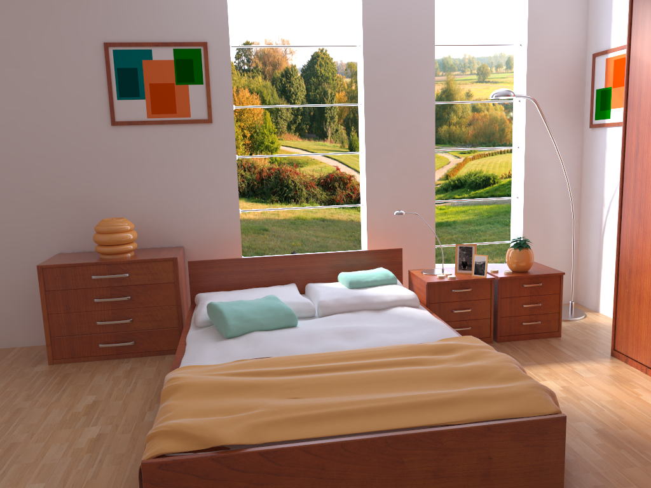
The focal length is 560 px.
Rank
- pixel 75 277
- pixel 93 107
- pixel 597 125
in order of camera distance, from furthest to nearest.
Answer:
pixel 597 125 → pixel 93 107 → pixel 75 277

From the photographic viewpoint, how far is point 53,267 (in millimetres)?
3355

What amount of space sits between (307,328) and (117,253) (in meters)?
1.37

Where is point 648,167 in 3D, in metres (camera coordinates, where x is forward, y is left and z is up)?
(2.90, -1.66, 0.39)

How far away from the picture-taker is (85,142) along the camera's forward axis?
365cm

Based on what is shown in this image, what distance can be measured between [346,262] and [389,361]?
1.46m

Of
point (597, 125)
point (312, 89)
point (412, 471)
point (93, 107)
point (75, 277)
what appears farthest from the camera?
point (312, 89)

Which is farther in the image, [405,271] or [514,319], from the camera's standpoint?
[405,271]

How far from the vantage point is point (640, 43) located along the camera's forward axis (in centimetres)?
290

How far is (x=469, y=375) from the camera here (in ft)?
7.30

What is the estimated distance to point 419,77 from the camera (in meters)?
3.92

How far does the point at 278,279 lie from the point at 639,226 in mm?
2138

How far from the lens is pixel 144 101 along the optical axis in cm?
366

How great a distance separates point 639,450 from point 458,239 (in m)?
3.96

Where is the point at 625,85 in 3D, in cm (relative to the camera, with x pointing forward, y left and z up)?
(302, -161, 85)

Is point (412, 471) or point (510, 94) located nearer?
point (412, 471)

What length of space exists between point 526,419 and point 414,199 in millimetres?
2306

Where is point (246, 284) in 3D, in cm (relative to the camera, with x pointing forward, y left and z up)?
(370, 52, -27)

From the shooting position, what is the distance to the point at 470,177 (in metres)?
6.00

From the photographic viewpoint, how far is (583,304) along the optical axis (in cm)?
429

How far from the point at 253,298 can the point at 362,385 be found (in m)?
1.29

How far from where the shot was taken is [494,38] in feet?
18.8

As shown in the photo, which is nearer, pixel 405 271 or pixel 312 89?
pixel 405 271
